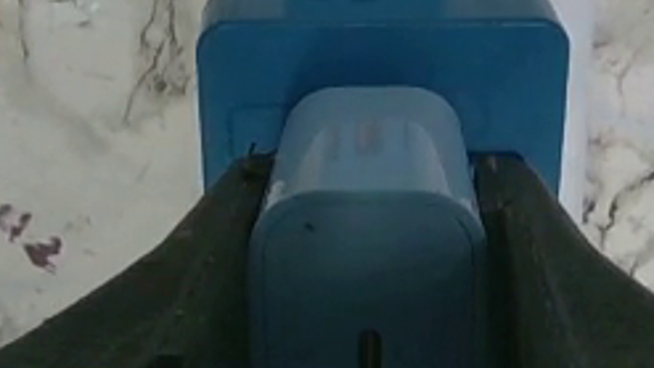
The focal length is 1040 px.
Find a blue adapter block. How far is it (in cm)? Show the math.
Position in the image: (443, 14)
Opposite edges: (197, 56), (567, 58)
Size in pixels = √((567 − 197)² + (58 − 56)²) = 370 px
Real size ≈ 5.8 cm
Depth = focal length × real size ÷ size in pixels = 1040 × 5.8 ÷ 370 = 16.3 cm
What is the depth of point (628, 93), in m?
0.27
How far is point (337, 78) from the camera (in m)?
0.16
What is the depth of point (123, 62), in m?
0.25
